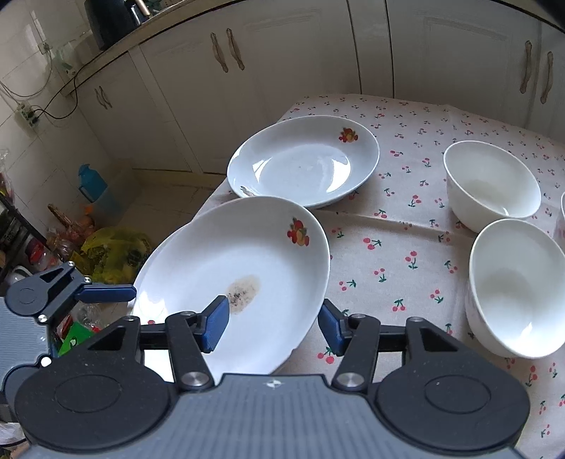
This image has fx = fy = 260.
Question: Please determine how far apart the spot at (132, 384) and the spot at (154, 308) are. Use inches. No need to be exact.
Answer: Around 6 inches.

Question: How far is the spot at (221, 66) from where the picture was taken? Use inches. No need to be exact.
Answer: 27 inches from the camera.

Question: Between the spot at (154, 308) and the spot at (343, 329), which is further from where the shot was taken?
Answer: My answer is the spot at (154, 308).

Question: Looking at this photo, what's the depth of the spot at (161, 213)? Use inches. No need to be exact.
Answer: Roughly 51 inches from the viewpoint.

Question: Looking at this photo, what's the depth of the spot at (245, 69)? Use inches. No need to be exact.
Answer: That's 26 inches.

